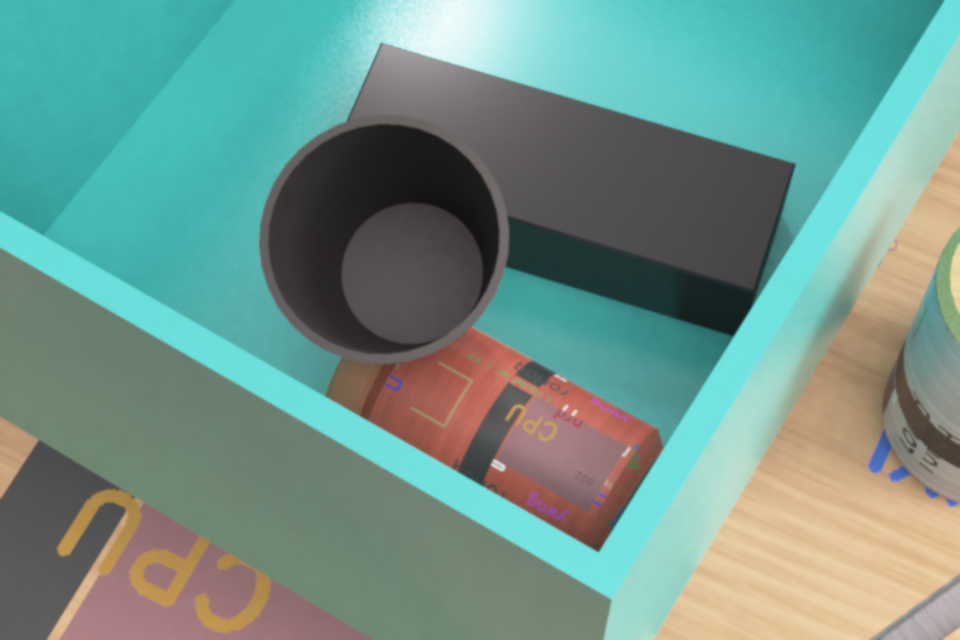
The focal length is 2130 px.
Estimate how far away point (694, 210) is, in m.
0.812
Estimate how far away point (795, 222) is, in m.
0.856
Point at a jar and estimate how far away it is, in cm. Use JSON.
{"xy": [510, 430], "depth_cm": 74.5}
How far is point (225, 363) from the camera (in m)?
0.638
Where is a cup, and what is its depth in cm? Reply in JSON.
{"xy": [384, 239], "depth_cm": 76.0}
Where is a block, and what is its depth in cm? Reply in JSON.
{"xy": [603, 189], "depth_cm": 81.6}
